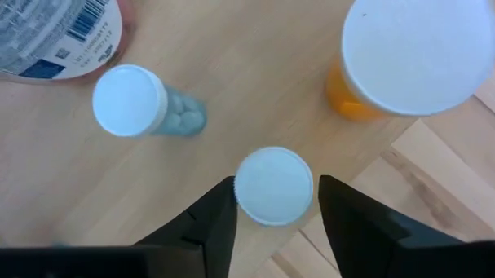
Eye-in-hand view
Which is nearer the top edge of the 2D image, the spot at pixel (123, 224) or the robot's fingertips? the robot's fingertips
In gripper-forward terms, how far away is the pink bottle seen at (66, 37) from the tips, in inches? 1.3 in
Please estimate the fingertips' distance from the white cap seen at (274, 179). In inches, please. 0.8 in
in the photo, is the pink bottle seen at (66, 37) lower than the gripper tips no
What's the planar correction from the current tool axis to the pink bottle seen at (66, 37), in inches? 3.9 in left / 2.3 in up
